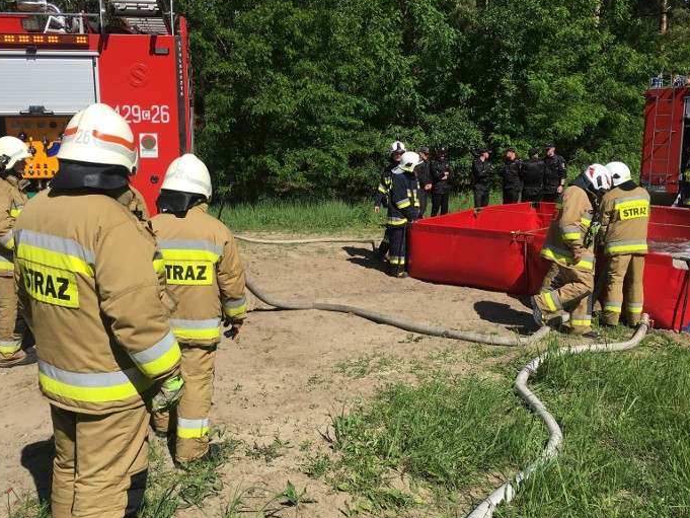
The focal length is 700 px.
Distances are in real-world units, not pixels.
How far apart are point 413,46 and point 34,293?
723 inches

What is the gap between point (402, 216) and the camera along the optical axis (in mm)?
9131

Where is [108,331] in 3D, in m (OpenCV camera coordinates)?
(-0.87, 0.27, 2.58)

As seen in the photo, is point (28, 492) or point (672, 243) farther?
point (672, 243)

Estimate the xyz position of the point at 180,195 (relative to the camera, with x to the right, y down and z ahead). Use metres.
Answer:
(-0.88, -0.34, 3.74)

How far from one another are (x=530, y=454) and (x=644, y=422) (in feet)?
3.06

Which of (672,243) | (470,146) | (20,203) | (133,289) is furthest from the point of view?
(470,146)

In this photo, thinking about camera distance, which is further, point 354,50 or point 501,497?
point 354,50

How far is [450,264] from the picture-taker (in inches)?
335

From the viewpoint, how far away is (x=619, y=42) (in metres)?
25.1

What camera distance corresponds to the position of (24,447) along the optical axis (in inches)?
164

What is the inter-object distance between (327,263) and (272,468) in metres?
6.23

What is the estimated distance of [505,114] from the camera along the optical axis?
18.2 metres

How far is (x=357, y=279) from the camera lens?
29.6ft

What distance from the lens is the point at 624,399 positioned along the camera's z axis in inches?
182

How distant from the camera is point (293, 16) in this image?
572 inches

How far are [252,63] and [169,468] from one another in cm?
1197

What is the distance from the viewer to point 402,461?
12.9ft

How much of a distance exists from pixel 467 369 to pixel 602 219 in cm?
218

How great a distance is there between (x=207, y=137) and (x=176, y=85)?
989 cm

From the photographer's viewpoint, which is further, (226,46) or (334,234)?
(226,46)

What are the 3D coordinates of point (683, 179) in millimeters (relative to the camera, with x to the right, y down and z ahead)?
(5078, -1186, 10537)

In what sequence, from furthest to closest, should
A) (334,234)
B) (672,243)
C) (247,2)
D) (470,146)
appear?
(470,146), (247,2), (334,234), (672,243)
